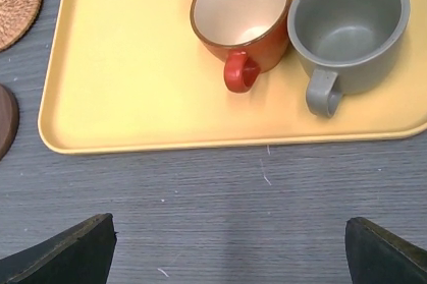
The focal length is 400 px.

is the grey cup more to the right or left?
Right.
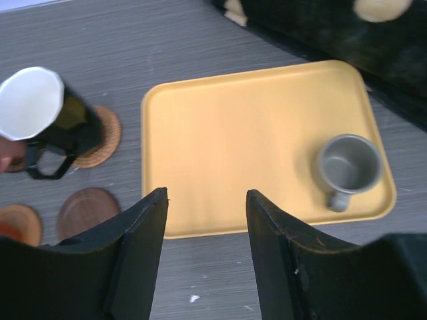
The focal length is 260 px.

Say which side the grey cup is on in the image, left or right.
Right.
